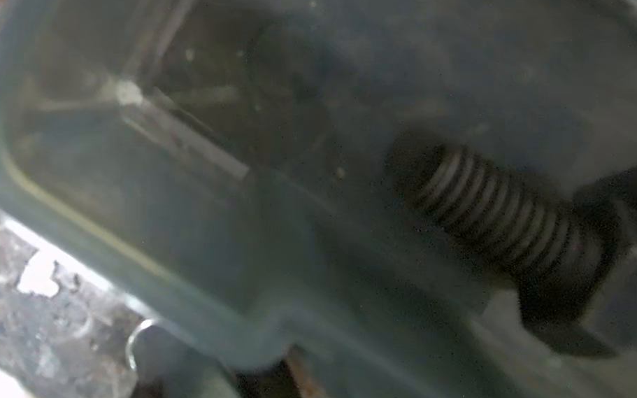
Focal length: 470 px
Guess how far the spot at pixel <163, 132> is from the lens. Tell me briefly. Roughly 86 mm.
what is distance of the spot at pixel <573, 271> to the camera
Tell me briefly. That's 83 mm.
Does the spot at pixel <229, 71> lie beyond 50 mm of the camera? Yep.
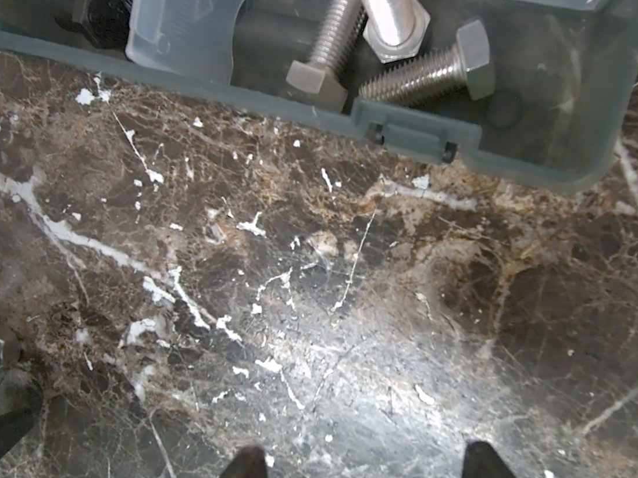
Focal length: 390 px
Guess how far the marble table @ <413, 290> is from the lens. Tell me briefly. Roughly 165 mm.
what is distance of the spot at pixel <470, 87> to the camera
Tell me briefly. That's 135 mm.
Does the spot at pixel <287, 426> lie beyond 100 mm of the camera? Yep.
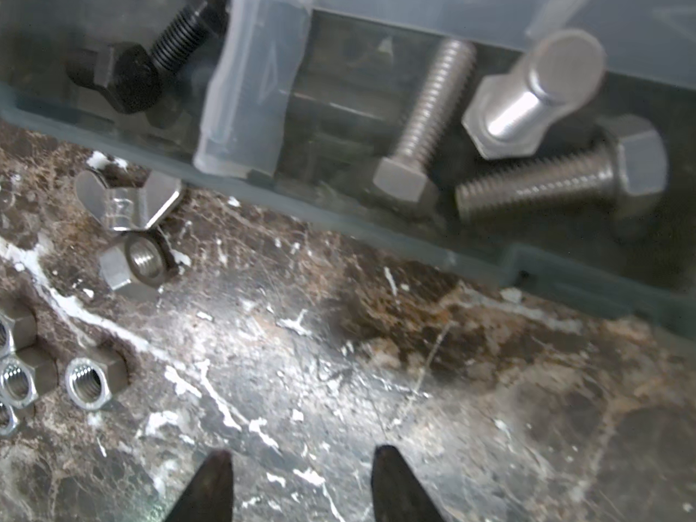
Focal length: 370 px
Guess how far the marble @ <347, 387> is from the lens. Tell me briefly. Roughly 150 mm.
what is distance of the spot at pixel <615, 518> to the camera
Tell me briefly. That's 144 mm.
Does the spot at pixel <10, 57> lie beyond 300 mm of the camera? Nope.
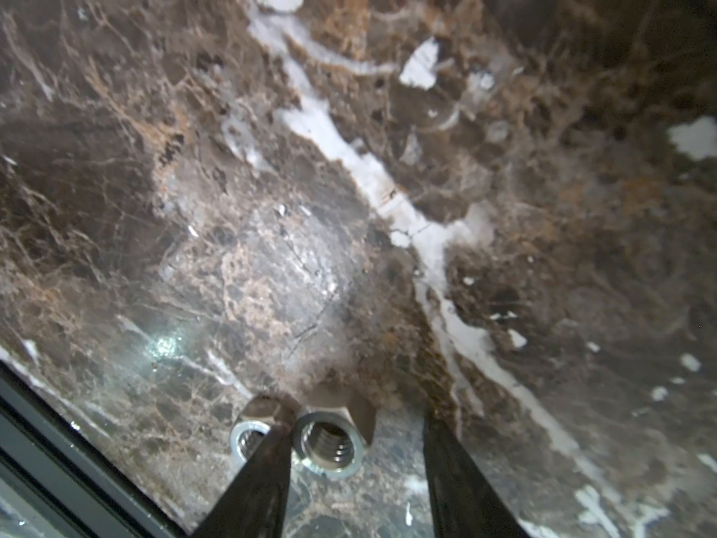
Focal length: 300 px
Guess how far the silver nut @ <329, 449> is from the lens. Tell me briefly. Roughly 99 mm.
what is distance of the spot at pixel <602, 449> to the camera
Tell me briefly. That's 89 mm.
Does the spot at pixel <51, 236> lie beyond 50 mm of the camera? Yep.
